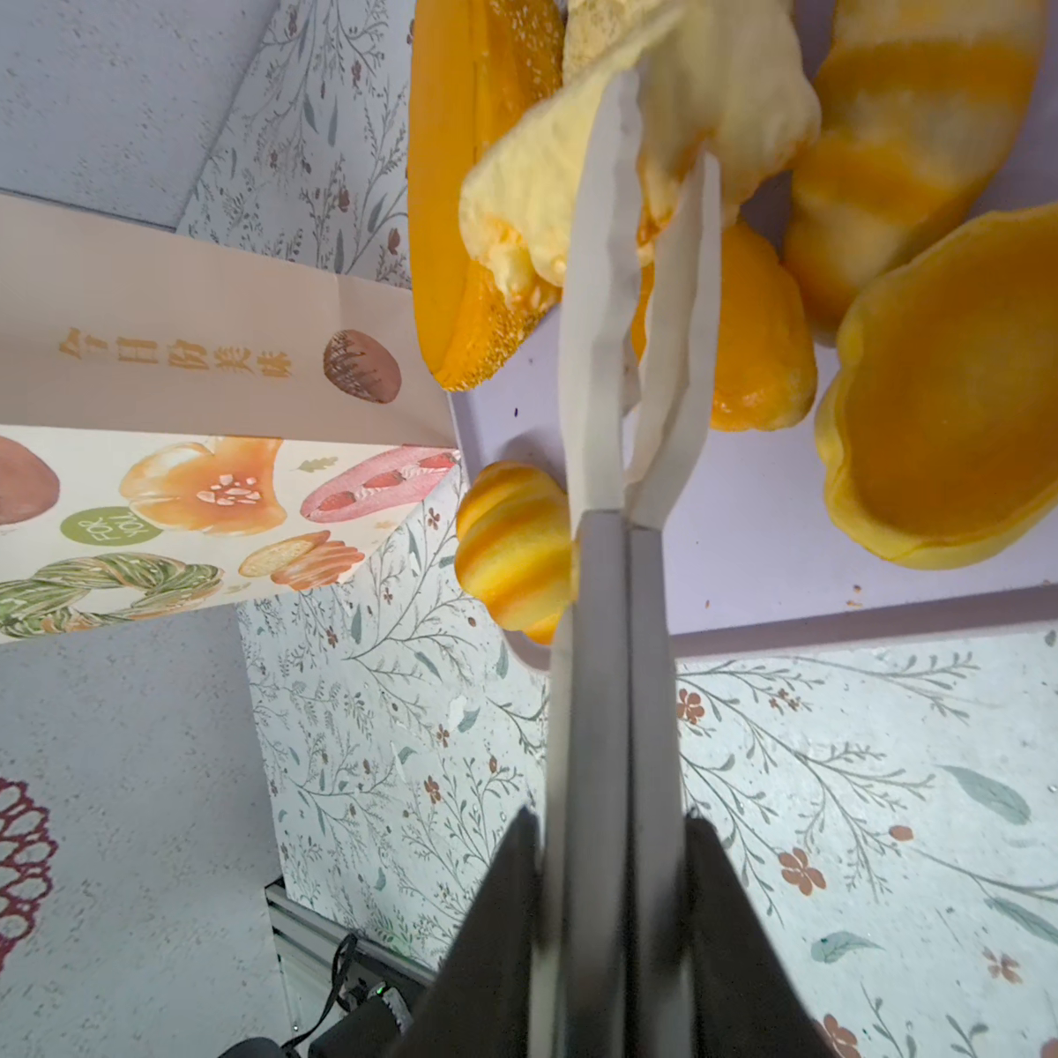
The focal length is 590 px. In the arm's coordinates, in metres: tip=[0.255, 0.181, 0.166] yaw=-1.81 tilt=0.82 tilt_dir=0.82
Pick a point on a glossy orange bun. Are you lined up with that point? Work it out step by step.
Glossy orange bun: pixel (735, 338)
Where the gripper would land if it went straight down: (892, 643)
Gap right in the picture ≈ -0.032 m
Gap up in the picture ≈ 0.091 m
Picture right, in the arm's axes = (cos(yaw), sin(yaw)) = (cos(-1.81), sin(-1.81)) = (-0.237, -0.972)
Picture up, in the arm's axes = (-sin(yaw), cos(yaw)) = (0.972, -0.237)
Move = gap right * picture right + gap up * picture up = -0.032 * (-0.237, -0.972) + 0.091 * (0.972, -0.237) = (0.096, 0.010) m
New position = tip + move = (0.255, 0.181) + (0.096, 0.010) = (0.351, 0.191) m
Distance to move = sqrt(0.096^2 + 0.010^2) = 0.097 m
Lined up (within 0.02 m)? 0.097 >= 0.02, so no
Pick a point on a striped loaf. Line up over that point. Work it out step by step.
Striped loaf: pixel (909, 137)
Where the gripper would land if it went straight down: (892, 643)
Gap right in the picture ≈ 0.008 m
Gap up in the picture ≈ 0.138 m
Picture right, in the arm's axes = (cos(yaw), sin(yaw)) = (cos(-1.81), sin(-1.81)) = (-0.237, -0.972)
Picture up, in the arm's axes = (-sin(yaw), cos(yaw)) = (0.972, -0.237)
Move = gap right * picture right + gap up * picture up = 0.008 * (-0.237, -0.972) + 0.138 * (0.972, -0.237) = (0.132, -0.040) m
New position = tip + move = (0.255, 0.181) + (0.132, -0.040) = (0.387, 0.141) m
Distance to move = sqrt(0.132^2 + (-0.040)^2) = 0.138 m
Already lined up (within 0.02 m)? 0.138 >= 0.02, so no
